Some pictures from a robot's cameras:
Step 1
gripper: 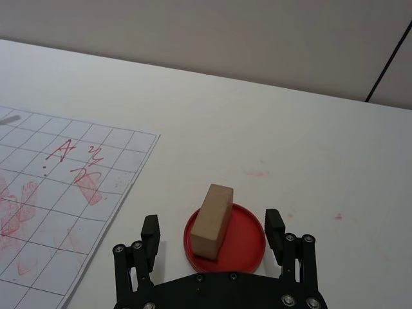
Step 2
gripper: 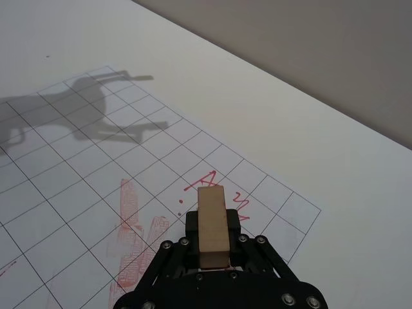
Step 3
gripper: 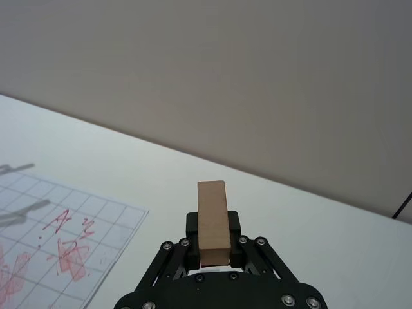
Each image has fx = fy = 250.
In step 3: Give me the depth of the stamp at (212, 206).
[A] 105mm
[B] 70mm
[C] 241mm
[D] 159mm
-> [D]
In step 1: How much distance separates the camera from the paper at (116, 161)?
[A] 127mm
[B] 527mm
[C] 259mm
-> [C]
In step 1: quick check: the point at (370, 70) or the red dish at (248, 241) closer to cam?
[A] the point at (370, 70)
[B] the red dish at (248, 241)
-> [B]
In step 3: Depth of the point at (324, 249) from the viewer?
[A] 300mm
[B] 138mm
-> [A]
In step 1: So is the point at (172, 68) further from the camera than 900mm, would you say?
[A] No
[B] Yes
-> [A]
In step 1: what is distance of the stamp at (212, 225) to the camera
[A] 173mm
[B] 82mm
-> [A]
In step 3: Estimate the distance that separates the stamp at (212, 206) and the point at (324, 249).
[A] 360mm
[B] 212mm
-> [B]
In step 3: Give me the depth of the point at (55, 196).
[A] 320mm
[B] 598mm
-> [A]
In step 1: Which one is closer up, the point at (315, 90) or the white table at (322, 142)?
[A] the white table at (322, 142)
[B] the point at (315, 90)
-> [A]
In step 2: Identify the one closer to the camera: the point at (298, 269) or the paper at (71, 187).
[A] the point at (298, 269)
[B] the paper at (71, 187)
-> [A]
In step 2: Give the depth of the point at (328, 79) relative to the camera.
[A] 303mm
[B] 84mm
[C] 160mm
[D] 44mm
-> [A]
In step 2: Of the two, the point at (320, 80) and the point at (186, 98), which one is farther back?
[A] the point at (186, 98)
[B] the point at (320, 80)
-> [B]
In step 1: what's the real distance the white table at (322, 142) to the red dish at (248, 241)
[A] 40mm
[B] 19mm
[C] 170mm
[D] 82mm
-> [C]
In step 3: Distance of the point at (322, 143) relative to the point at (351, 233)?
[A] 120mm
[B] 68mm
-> [A]
